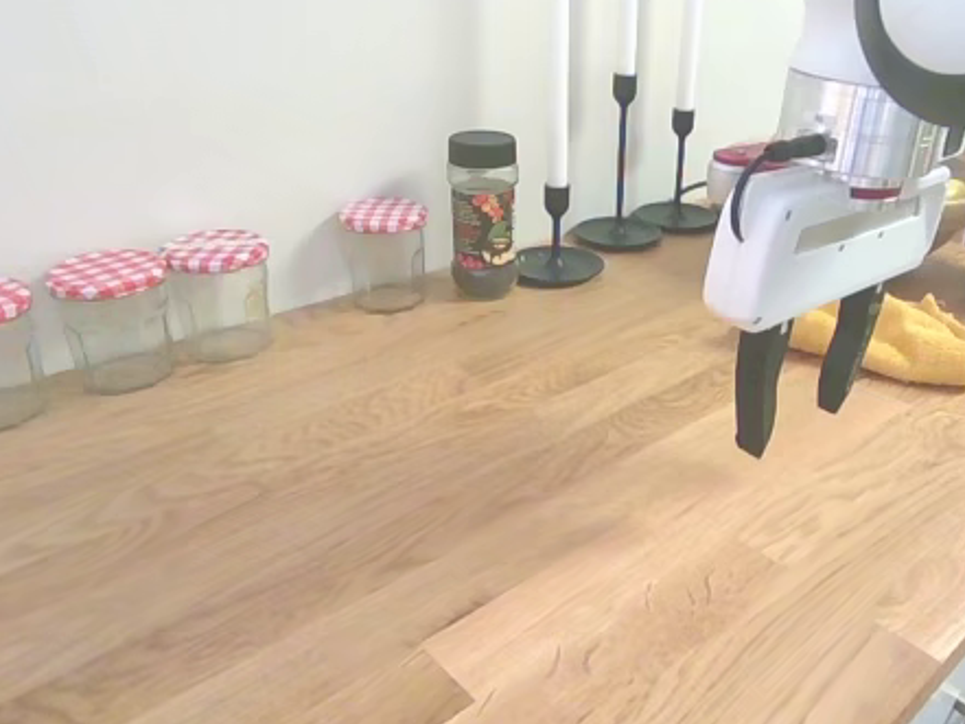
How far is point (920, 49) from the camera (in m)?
0.322
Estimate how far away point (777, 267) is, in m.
0.437
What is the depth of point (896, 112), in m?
0.433
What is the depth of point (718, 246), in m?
0.442
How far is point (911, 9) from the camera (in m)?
0.319
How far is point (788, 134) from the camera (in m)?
0.466
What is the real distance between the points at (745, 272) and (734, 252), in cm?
1.2
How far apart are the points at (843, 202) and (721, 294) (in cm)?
8.6
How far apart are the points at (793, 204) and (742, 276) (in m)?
0.044
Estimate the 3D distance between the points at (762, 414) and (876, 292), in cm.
11.6
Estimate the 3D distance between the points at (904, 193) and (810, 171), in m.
0.089
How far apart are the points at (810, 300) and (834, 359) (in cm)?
10.9
